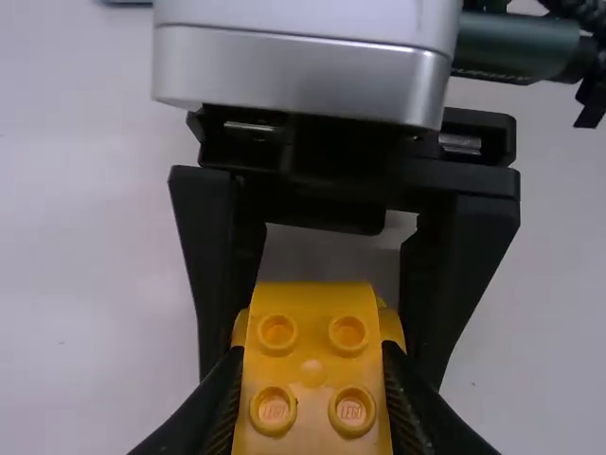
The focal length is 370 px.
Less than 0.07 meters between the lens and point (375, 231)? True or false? False
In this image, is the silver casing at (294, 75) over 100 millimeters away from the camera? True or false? False
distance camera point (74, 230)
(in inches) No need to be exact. 7
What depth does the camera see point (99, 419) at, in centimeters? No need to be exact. 13
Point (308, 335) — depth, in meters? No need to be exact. 0.09
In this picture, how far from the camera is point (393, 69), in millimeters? 60
